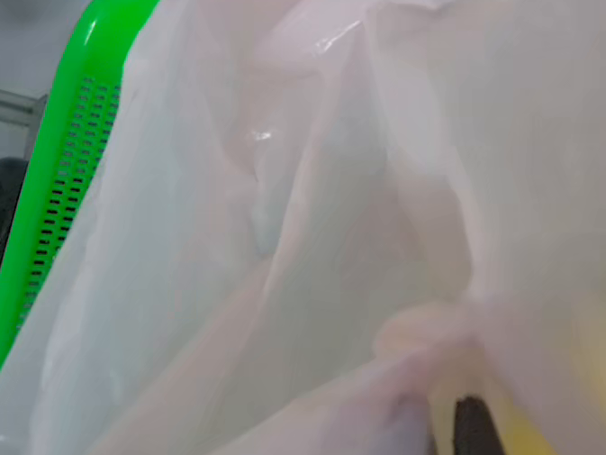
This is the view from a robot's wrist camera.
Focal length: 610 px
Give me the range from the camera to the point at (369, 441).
Approx. 9.8 centimeters.
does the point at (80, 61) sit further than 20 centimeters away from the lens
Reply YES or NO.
YES.
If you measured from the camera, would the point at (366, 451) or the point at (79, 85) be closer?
The point at (366, 451).
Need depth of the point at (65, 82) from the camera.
Approx. 52.4 centimeters.
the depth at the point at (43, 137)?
Approx. 52.7 centimeters.
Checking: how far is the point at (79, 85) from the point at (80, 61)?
Approx. 1.8 centimeters.
